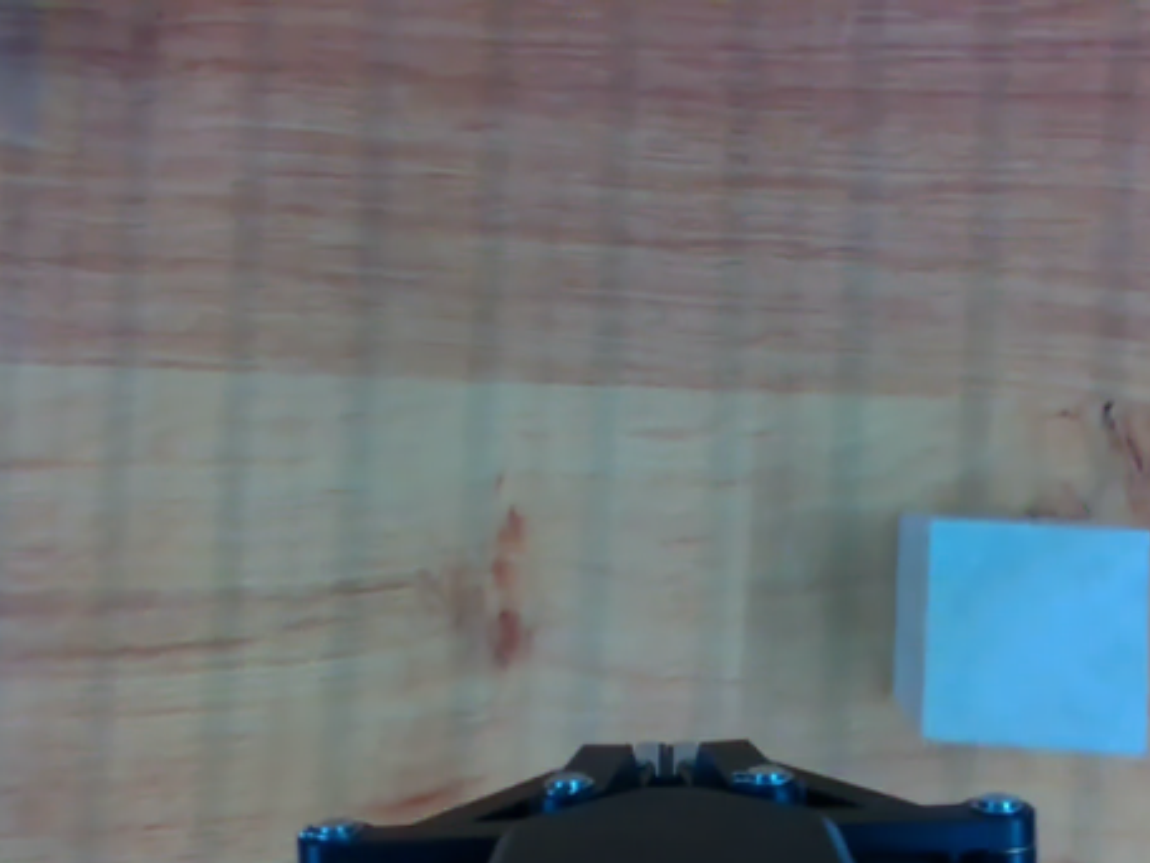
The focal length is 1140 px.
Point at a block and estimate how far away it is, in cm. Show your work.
Position in the image: (1022, 594)
Endpoints: (1016, 746), (1030, 522)
Span in pixels = sqrt((1030 - 1016)**2 + (746 - 522)**2) = 224 px
Physical span ~ 5.9 cm
Depth = focal length * physical span / span in pixels = 1140 * 5.9 / 224 = 30.0 cm
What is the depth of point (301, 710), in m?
0.375
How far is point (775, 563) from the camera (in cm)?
36.9
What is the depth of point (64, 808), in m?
0.377
